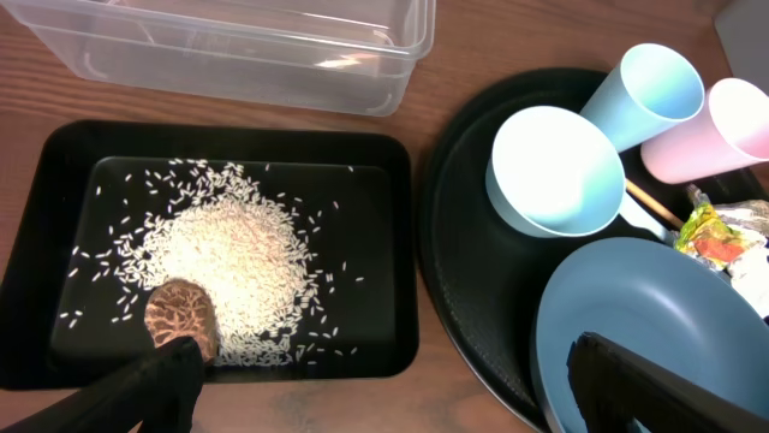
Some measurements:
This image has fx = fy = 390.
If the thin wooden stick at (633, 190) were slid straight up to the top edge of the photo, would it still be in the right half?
yes
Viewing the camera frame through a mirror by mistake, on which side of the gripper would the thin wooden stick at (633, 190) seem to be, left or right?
left
